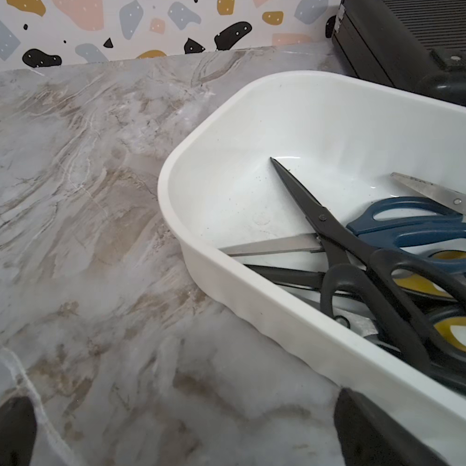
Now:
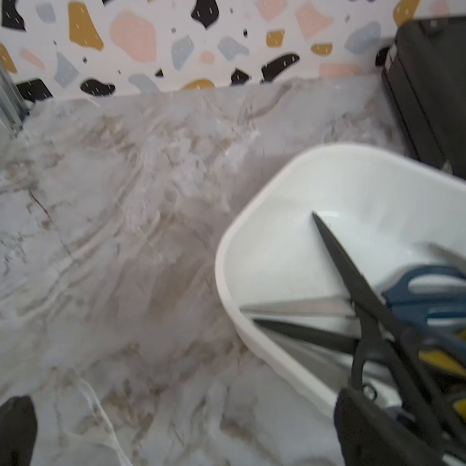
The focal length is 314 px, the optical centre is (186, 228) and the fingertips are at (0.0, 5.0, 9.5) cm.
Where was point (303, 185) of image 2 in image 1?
[256, 122]
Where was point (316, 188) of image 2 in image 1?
[271, 126]
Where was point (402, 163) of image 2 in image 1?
[356, 82]
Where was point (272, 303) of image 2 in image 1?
[231, 247]
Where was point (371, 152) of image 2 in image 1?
[324, 76]
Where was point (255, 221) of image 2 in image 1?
[205, 152]
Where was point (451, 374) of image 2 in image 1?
[428, 296]
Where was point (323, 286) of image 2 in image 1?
[286, 226]
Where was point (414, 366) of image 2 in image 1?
[388, 286]
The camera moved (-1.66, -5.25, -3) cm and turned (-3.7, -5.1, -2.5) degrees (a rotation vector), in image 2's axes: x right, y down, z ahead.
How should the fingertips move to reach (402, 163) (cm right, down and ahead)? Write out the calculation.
Same point in image 1: (356, 82)
Lens distortion: small
With the camera's turn undone = (356, 82) rotated by (3.7, 5.1, 2.5) degrees = (408, 56)
Parallax in y = 56 - 163 = -107 px
Pixels from centre = 56 - 228 = -172 px
Depth = (focal length * move down - pixels from centre * move ahead) / parallax = (314 * (-5.25) - (-172) * (-3)) / (-107) = (-1648.5 - 516) / (-107) = -2164.5 / (-107) = 20.2 cm
Right of the camera ≈ 13.9 cm
Down from the camera ≈ -4.0 cm
From the fingertips = (right, down, depth) - fingertips = (13.9, -4.0, 20.2) - (0.0, 5.0, 9.5) = (13.9, -9.0, 10.7) cm
Between the fingers? no
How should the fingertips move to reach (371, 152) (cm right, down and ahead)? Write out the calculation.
Same point in image 1: (324, 76)
Lens distortion: small
With the camera's turn undone = (324, 76) rotated by (3.7, 5.1, 2.5) degrees = (372, 50)
Parallax in y = 50 - 152 = -102 px
Pixels from centre = 50 - 228 = -178 px
Depth = (focal length * move down - pixels from centre * move ahead) / parallax = (314 * (-5.25) - (-178) * (-3)) / (-102) = (-1648.5 - 534) / (-102) = -2182.5 / (-102) = 21.4 cm
Right of the camera ≈ 12.6 cm
Down from the camera ≈ -4.9 cm
From the fingertips = (right, down, depth) - fingertips = (12.6, -4.9, 21.4) - (0.0, 5.0, 9.5) = (12.6, -9.9, 11.9) cm
Between the fingers? no
